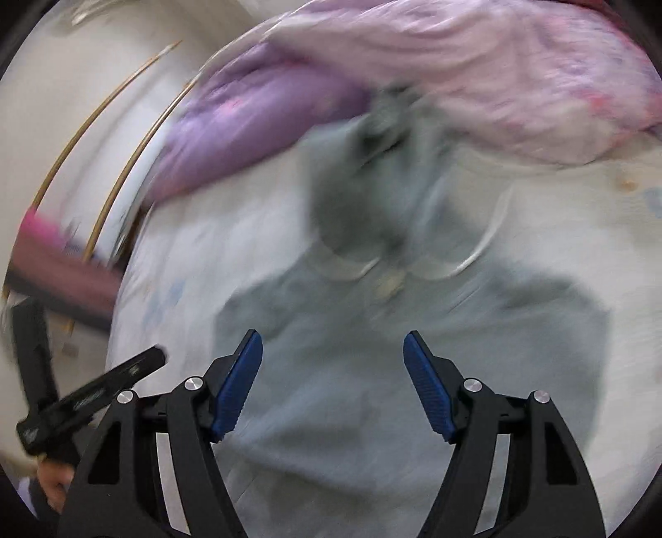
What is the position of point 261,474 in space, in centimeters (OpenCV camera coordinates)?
(-10.0, 29.8, 27.0)

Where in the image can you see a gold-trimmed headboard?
[104, 145]

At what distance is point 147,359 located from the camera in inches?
6.12

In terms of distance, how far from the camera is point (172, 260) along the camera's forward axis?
1.858ft

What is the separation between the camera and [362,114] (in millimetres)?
412

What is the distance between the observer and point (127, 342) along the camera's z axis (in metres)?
0.565

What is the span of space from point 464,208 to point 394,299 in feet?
0.492

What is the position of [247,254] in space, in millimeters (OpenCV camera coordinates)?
(-149, -26, 438)

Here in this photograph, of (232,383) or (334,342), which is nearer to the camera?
(232,383)

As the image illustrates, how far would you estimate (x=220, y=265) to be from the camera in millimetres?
463

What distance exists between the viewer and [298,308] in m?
0.345

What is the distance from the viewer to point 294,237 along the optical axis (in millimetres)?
400

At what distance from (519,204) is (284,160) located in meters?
0.444

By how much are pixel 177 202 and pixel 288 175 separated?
461 millimetres

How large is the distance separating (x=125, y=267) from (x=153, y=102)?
1.591 m

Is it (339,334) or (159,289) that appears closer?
(339,334)

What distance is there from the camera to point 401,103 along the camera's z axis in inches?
13.51

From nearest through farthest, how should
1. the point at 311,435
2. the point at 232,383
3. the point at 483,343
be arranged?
the point at 232,383
the point at 483,343
the point at 311,435
